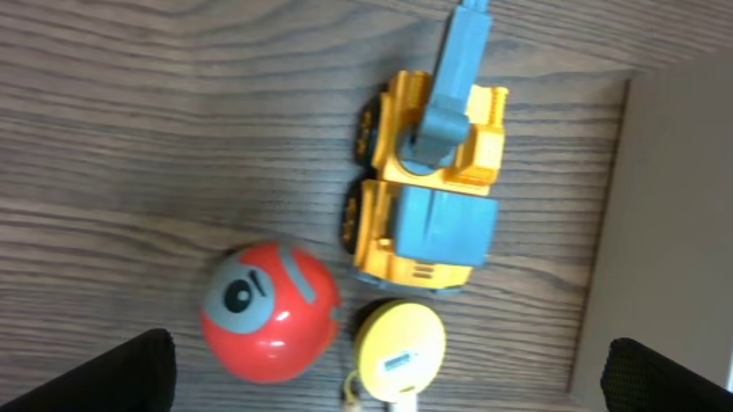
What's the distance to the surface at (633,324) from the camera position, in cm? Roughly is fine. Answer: 21 cm
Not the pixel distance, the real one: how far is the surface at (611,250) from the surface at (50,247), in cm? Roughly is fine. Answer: 28 cm
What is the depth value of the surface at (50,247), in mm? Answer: 211 mm
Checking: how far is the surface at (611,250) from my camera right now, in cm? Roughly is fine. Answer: 23 cm
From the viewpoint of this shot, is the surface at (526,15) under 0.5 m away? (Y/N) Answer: Y
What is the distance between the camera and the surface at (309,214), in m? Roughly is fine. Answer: 0.23 m
